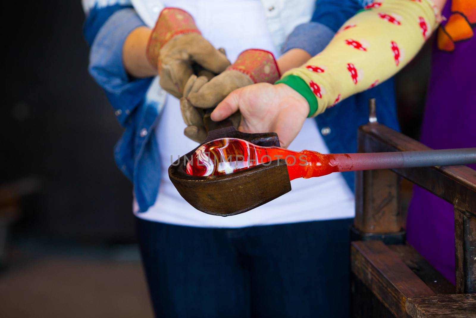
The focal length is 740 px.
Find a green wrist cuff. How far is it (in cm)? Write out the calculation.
Position in the image: (301, 90)
Endpoints: (287, 76), (317, 109)
Size in pixels = √((317 - 287)² + (109 - 76)²) = 45 px
Actual size ≈ 7.5 cm
Distance from the camera = focal length · actual size / size in pixels = 740 · 7.5 / 45 = 123.3 cm
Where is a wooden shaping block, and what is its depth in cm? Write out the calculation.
Position in the image: (233, 183)
Endpoints: (177, 189), (286, 171)
Size in pixels = √((286 - 177)² + (189 - 171)²) = 110 px
Actual size ≈ 15.5 cm
Distance from the camera = focal length · actual size / size in pixels = 740 · 15.5 / 110 = 104.3 cm
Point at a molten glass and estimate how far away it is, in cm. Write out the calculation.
Position in the image: (256, 155)
Endpoints: (192, 157), (345, 155)
Size in pixels = √((345 - 192)² + (157 - 155)²) = 153 px
Actual size ≈ 22.9 cm
Distance from the camera = focal length · actual size / size in pixels = 740 · 22.9 / 153 = 110.8 cm
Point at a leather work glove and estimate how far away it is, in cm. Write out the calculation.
Position in the image: (223, 86)
Endpoints: (184, 118), (272, 53)
Size in pixels = √((272 - 184)² + (118 - 53)²) = 109 px
Actual size ≈ 18.8 cm
Distance from the camera = focal length · actual size / size in pixels = 740 · 18.8 / 109 = 127.6 cm
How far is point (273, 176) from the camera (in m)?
1.025
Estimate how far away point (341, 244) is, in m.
1.487
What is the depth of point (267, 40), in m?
1.490
